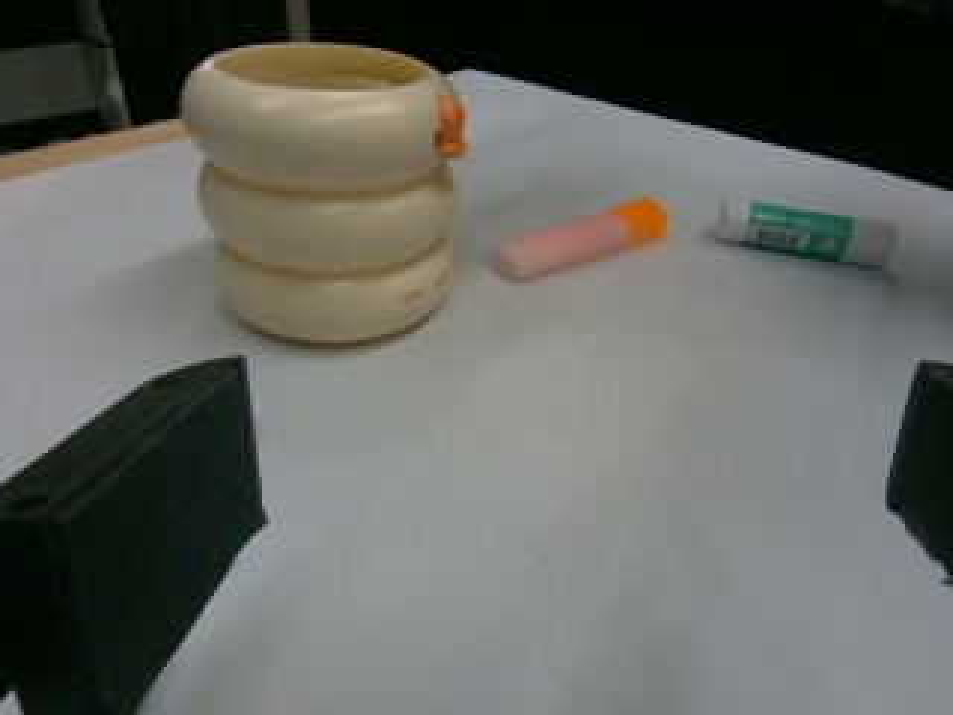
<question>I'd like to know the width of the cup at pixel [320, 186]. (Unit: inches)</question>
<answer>Around 3.8 inches, I'd say.</answer>
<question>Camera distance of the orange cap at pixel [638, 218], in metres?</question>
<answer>I'd estimate 0.368 metres.</answer>
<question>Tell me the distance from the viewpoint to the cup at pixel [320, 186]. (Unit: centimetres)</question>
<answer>Roughly 22.3 centimetres from the viewpoint.</answer>
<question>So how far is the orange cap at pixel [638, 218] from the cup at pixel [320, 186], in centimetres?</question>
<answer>Close to 20.2 centimetres.</answer>
